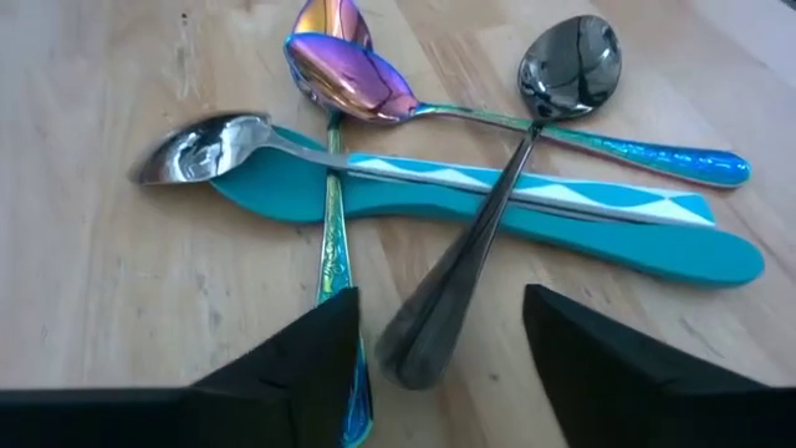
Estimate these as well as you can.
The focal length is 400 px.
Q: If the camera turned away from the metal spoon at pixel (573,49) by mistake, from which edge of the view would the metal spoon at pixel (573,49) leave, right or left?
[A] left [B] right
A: [B]
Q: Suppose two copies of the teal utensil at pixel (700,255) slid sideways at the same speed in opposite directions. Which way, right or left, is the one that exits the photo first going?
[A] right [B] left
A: [A]
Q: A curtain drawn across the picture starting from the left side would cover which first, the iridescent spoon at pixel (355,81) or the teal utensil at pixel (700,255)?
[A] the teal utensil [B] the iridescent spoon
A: [B]
